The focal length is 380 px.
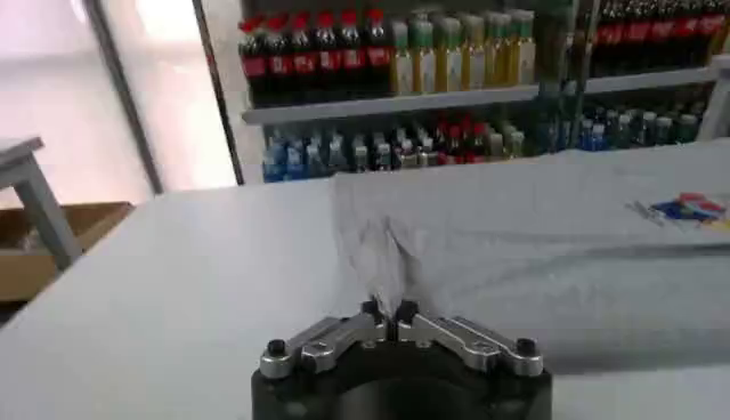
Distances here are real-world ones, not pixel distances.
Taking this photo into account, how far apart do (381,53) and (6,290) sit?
1.69 meters

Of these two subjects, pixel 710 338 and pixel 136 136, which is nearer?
pixel 710 338

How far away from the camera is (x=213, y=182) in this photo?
1.89 m

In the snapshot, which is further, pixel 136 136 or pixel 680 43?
pixel 136 136

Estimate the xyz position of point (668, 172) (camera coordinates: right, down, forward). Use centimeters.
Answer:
(30.9, -4.3, 38.0)

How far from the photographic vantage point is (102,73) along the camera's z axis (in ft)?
5.36

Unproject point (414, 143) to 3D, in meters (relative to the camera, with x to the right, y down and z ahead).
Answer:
(0.159, -0.235, 1.238)

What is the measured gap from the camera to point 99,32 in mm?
1533

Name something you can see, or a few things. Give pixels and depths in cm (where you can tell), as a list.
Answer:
- logo [683, 209]: 31.7 cm
- fabric [388, 305]

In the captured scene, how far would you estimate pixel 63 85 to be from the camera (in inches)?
65.02

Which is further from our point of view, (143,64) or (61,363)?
(143,64)

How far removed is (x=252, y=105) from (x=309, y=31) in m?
0.27

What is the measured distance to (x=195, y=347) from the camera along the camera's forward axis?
0.720 ft

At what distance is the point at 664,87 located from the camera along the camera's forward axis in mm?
1326

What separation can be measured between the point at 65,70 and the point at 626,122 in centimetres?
220.1

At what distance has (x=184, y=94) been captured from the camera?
1686 mm

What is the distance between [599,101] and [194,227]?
1.47m

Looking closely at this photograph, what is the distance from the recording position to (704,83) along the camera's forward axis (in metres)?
1.30
